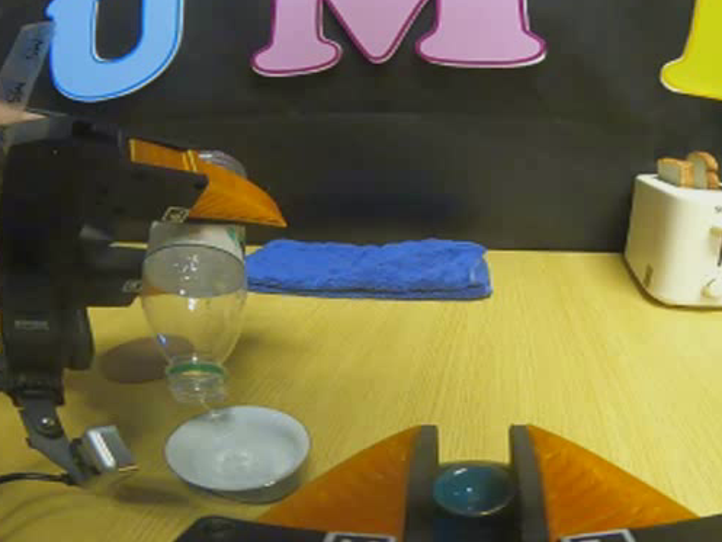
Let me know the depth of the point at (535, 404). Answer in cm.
About 33.0 cm from the camera.
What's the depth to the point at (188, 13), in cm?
Around 58.6 cm.
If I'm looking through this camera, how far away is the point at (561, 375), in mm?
Maybe 364 mm.
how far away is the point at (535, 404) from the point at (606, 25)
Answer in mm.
About 538 mm apart.
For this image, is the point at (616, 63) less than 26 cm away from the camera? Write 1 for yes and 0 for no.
0
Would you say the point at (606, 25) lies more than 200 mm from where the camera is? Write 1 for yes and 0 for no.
1
